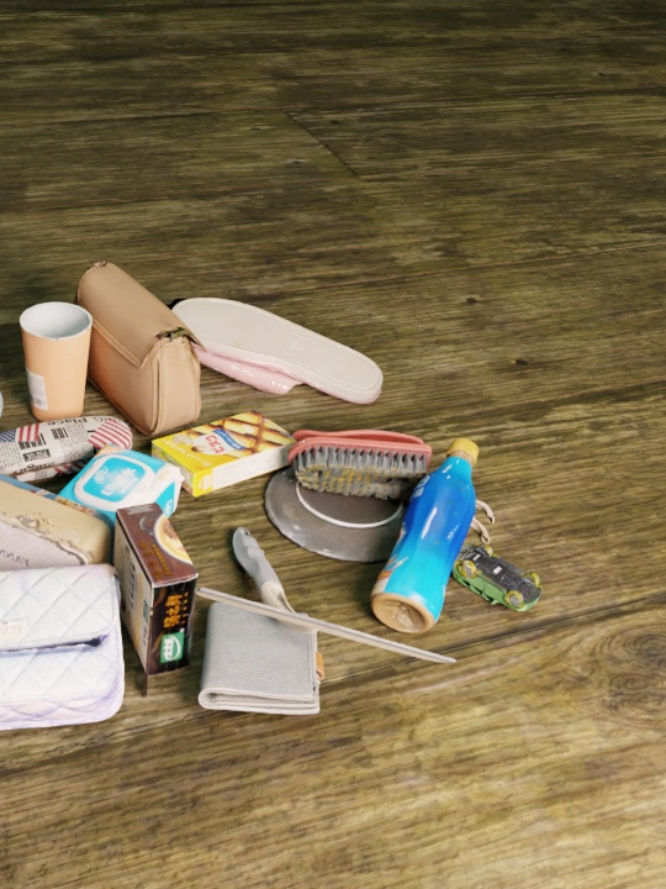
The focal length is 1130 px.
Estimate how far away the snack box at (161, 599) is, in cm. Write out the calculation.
Edge pixels: (144, 504), (172, 671)
True size ≈ 14.8 cm
Apparent size = √((172 − 144)² + (671 − 504)²) = 169 px
Depth = focal length × true size / apparent size = 1130 × 14.8 / 169 = 99.0 cm
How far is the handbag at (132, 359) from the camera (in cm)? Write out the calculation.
Edge pixels: (77, 288), (198, 417)
True size ≈ 20.1 cm
Apparent size = √((198 − 77)² + (417 − 288)²) = 177 px
Depth = focal length × true size / apparent size = 1130 × 20.1 / 177 = 128.3 cm
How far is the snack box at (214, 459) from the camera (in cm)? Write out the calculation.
Edge pixels: (151, 444), (294, 442)
True size ≈ 15.6 cm
Apparent size = √((294 − 151)² + (444 − 442)²) = 143 px
Depth = focal length × true size / apparent size = 1130 × 15.6 / 143 = 123.3 cm
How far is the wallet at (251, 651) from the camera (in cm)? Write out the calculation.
Edge pixels: (202, 658), (316, 658)
True size ≈ 10.0 cm
Apparent size = 316 − 202 = 114 px
Depth = focal length × true size / apparent size = 1130 × 10.0 / 114 = 99.1 cm
